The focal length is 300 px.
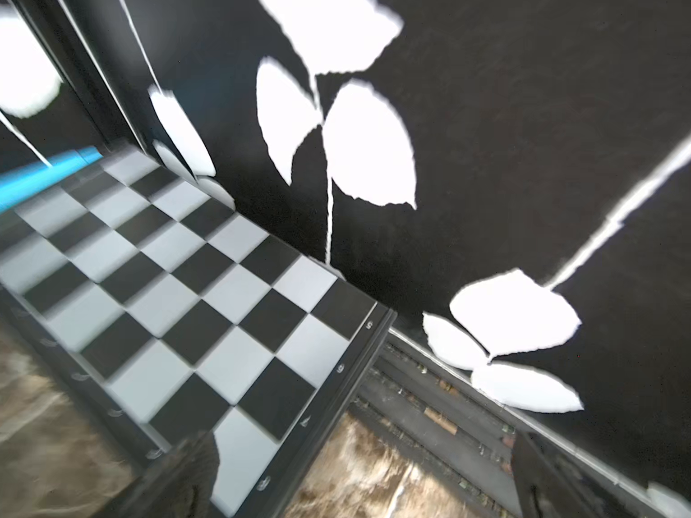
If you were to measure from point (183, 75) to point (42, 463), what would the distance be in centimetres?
29.6

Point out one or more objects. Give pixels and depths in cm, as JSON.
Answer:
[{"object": "black-and-grey checkered board", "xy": [175, 292], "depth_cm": 25.3}, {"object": "light blue stick", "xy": [1, 189], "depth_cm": 34.7}]

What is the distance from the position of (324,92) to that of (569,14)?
127 millimetres

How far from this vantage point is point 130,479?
21.5cm

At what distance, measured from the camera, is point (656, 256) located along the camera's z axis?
0.135 meters

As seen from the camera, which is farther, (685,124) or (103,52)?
(103,52)

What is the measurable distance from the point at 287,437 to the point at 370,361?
0.246 ft

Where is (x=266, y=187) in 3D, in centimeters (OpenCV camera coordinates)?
(-7.8, -6.5, 30.8)

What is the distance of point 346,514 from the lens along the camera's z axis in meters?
0.203

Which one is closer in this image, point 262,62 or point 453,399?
point 262,62

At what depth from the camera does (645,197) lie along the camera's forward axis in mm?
124

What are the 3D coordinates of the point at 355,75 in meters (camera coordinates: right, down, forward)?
(0.006, -0.095, 0.173)

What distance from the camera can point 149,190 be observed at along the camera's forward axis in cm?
32.0

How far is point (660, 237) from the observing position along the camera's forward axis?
5.09 inches

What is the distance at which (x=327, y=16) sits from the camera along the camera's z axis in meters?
0.162

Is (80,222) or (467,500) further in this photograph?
(80,222)

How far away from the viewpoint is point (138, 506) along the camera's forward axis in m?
0.065

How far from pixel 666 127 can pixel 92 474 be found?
367 mm
